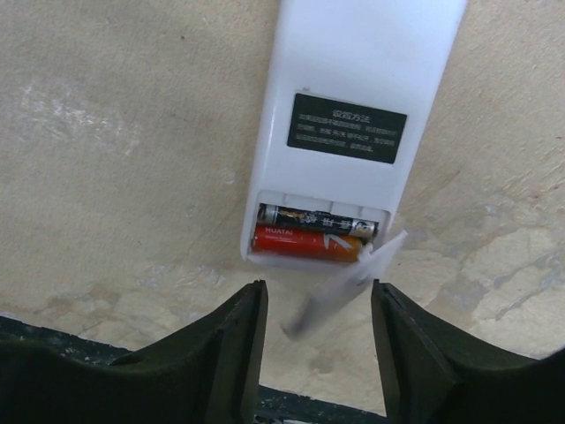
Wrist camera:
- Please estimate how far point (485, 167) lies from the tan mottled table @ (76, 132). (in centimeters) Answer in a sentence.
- The segment joining point (485, 167) and the tan mottled table @ (76, 132) has a length of 15.3 cm.
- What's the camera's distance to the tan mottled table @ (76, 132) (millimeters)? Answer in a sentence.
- The estimated depth of the tan mottled table @ (76, 132) from the camera is 139 mm.
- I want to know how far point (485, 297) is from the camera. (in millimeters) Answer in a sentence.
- From where the picture was taken, point (485, 297) is about 176 mm away.
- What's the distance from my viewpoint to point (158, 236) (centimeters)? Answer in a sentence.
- The z-distance from the camera to point (158, 236) is 15.7 cm.
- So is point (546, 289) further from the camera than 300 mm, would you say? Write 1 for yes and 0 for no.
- 0
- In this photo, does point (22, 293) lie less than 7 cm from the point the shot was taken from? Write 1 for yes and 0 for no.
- 0
